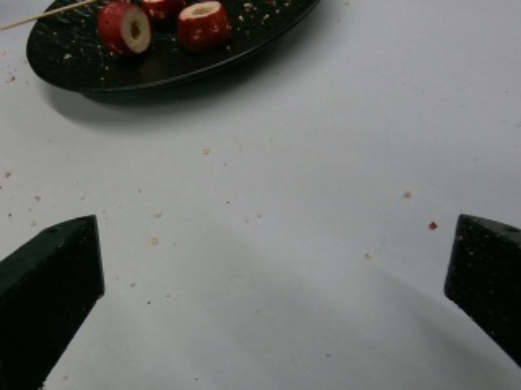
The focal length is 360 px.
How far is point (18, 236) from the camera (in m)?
0.165
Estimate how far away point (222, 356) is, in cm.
11.6
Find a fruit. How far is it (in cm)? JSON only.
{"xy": [204, 28], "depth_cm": 19.4}
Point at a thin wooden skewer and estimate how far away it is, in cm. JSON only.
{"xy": [23, 21], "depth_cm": 32.0}
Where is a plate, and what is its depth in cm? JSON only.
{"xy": [72, 60], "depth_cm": 22.3}
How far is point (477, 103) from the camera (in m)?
0.157
